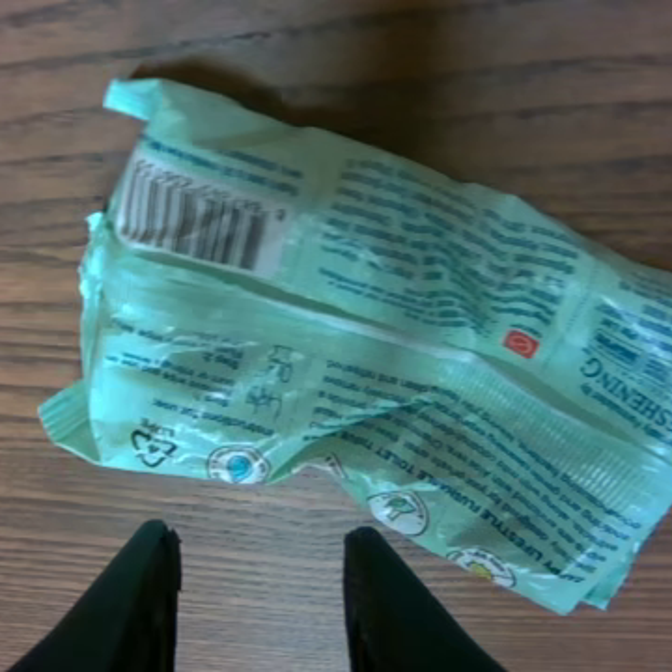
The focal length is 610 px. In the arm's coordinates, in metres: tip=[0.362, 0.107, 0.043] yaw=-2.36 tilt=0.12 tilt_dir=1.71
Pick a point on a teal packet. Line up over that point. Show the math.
Teal packet: pixel (353, 320)
Going straight down, the gripper lands at: (285, 455)
Error right in the image: about 0.010 m
Error up in the image: about 0.029 m
Image right, in the arm's axes = (cos(yaw), sin(yaw)) = (cos(-2.36), sin(-2.36)) = (-0.710, -0.704)
Image up, in the arm's axes = (-sin(yaw), cos(yaw)) = (0.704, -0.710)
Move = error right * image right + error up * image up = 0.010 * (-0.710, -0.704) + 0.029 * (0.704, -0.710) = (0.013, -0.028) m
Goal = tip + move = (0.362, 0.107) + (0.013, -0.028) = (0.375, 0.079) m
Distance to move = sqrt(0.013^2 + (-0.028)^2) = 0.031 m
Lined up to begin with (within 0.02 m)? 0.031 >= 0.02, so no
